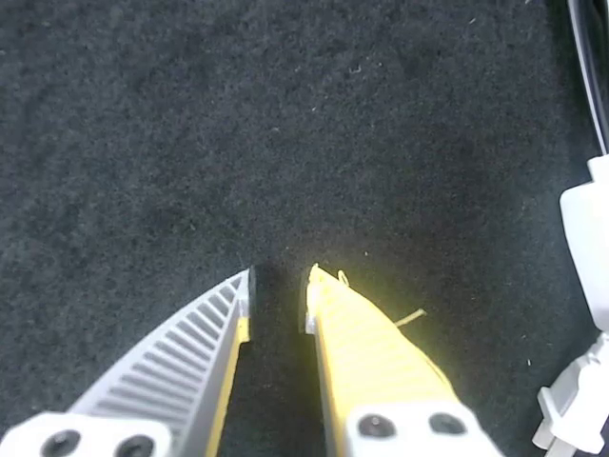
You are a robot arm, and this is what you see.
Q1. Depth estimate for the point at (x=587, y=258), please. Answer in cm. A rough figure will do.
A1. 13

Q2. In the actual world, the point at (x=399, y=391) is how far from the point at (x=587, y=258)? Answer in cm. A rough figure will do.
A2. 9

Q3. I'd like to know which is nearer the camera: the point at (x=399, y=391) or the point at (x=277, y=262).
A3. point at (x=399, y=391)

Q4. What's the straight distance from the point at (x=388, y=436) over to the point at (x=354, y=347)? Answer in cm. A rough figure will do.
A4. 2

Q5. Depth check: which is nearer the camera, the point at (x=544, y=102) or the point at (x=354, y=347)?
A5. point at (x=354, y=347)

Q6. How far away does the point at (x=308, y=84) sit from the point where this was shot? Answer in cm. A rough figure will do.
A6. 12

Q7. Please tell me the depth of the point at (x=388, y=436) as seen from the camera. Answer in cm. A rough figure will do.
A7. 7

